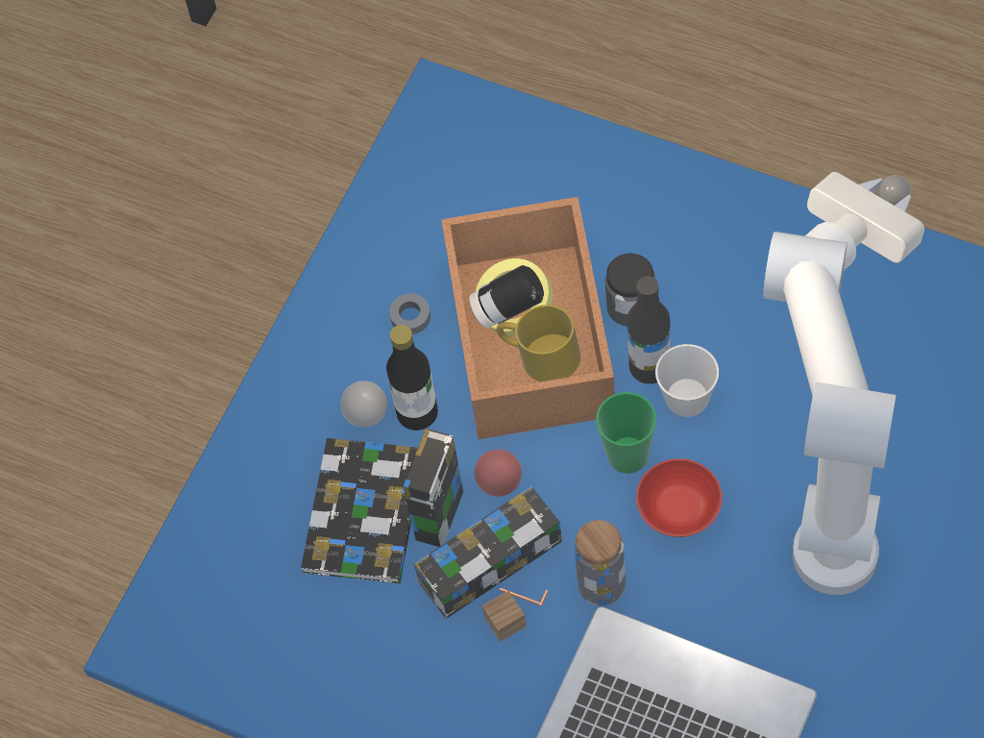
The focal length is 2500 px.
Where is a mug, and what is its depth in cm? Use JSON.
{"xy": [545, 342], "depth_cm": 360.5}
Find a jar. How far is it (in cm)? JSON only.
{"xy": [506, 296], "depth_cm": 356.3}
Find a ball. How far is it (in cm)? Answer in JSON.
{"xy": [895, 188], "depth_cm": 338.5}
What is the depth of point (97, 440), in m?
4.356
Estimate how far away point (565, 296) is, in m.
3.676
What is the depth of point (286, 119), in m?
4.645
